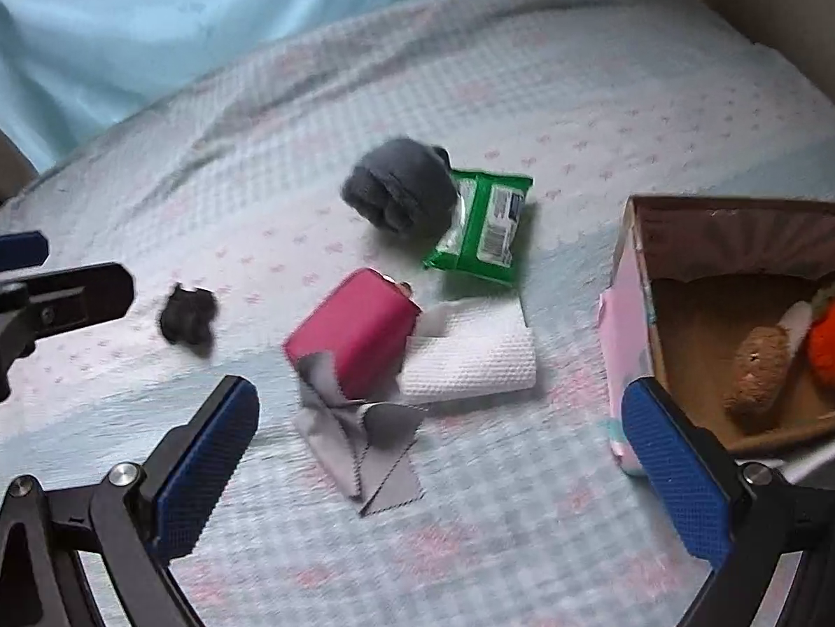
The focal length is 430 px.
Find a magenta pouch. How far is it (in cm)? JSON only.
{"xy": [356, 333], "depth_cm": 30.5}
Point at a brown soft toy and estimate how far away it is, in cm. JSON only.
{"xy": [759, 368], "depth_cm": 23.0}
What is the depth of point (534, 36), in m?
0.544
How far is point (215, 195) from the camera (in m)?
0.467
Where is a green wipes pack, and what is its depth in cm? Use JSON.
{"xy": [486, 228], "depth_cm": 34.8}
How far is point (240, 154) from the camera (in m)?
0.500
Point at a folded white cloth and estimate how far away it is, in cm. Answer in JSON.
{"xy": [475, 361], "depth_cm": 30.0}
